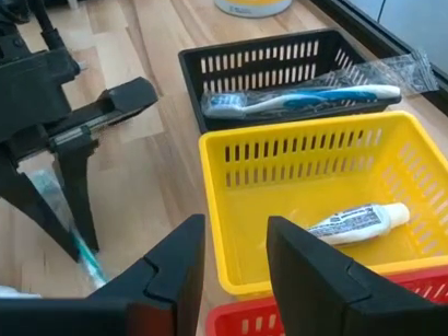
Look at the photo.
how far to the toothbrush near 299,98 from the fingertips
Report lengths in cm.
Estimated at 20.6 centimeters.
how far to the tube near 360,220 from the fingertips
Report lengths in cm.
Estimated at 15.3 centimeters.
